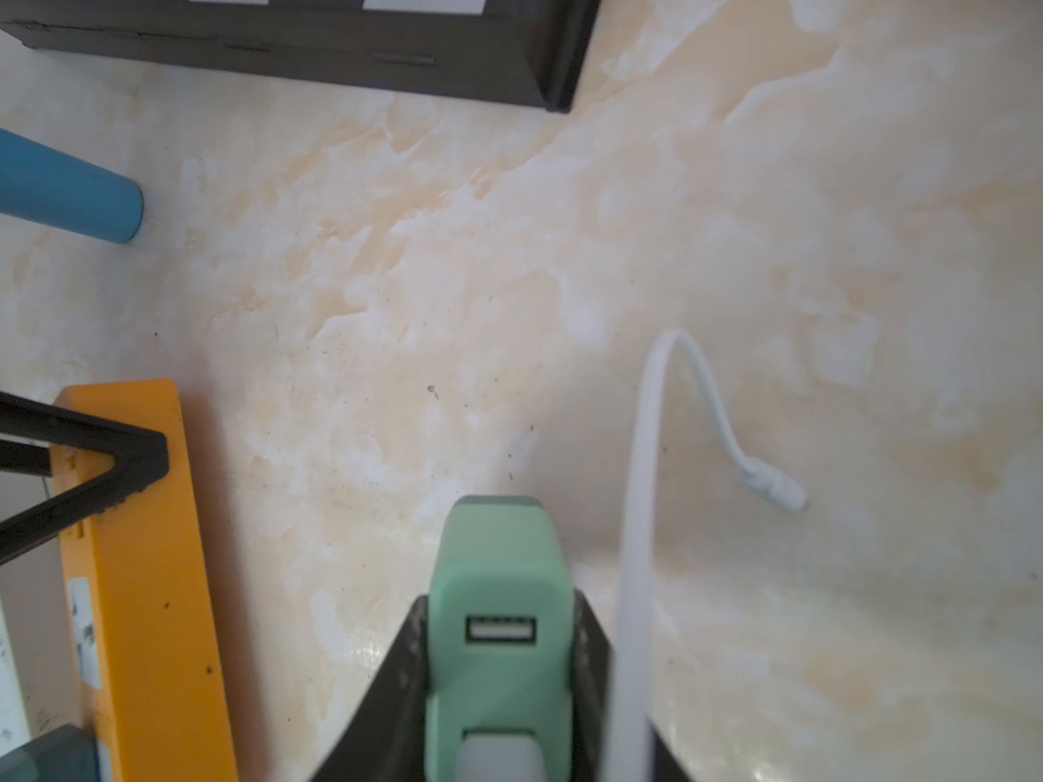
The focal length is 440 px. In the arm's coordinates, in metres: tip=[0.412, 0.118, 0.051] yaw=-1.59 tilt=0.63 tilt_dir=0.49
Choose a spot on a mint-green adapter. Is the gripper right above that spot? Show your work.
Mint-green adapter: pixel (497, 554)
Where the gripper would land: (497, 624)
Offset right in the picture ≈ 0.006 m
Offset up in the picture ≈ 0.019 m
Picture right, in the arm's axes = (cos(yaw), sin(yaw)) = (cos(-1.59), sin(-1.59)) = (-0.019, -1.000)
Picture up, in the arm's axes = (-sin(yaw), cos(yaw)) = (1.000, -0.019)
Move = offset right × picture right + offset up × picture up = 0.006 × (-0.019, -1.000) + 0.019 × (1.000, -0.019) = (0.019, -0.006) m
Goal = tip + move = (0.412, 0.118) + (0.019, -0.006) = (0.431, 0.112) m
Distance to move = √(0.019² + (-0.006)²) = 0.01992 m
Lined up (within 0.02 m)? 0.01992 < 0.02, so yes
